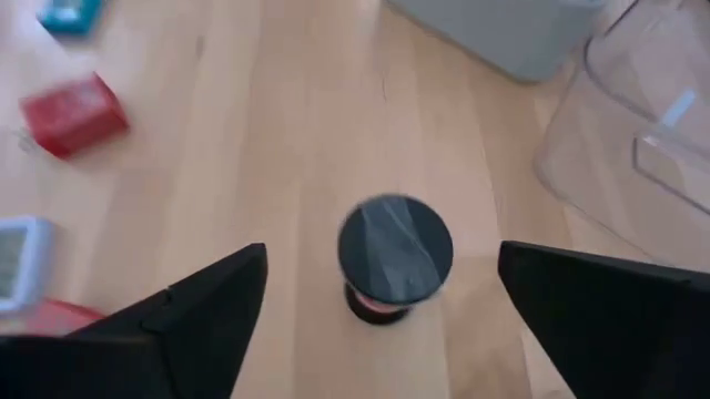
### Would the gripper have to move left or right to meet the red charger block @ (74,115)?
left

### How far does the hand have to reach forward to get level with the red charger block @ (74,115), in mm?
173 mm

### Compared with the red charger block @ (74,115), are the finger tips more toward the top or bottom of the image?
bottom

